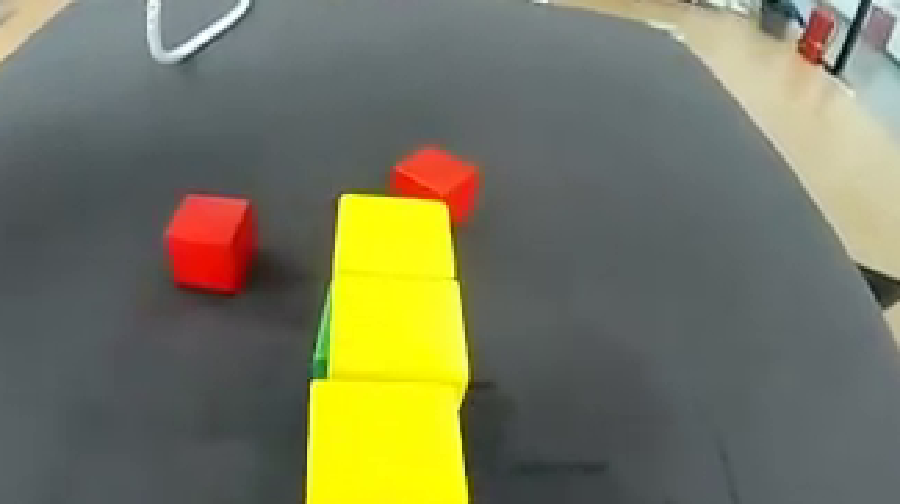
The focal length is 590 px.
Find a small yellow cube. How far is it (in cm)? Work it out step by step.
Pixel: (394, 328)
Edges: (331, 335), (466, 344)
Apparent span = √((466 - 331)² + (344 - 335)²) = 135 px
Actual span ≈ 2.8 cm
Depth = focal length × actual span / apparent span = 590 × 2.8 / 135 = 12.2 cm
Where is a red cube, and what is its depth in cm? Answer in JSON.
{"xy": [209, 239], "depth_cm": 22.9}
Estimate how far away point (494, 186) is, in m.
0.311
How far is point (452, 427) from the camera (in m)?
0.107
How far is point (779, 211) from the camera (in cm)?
33.4
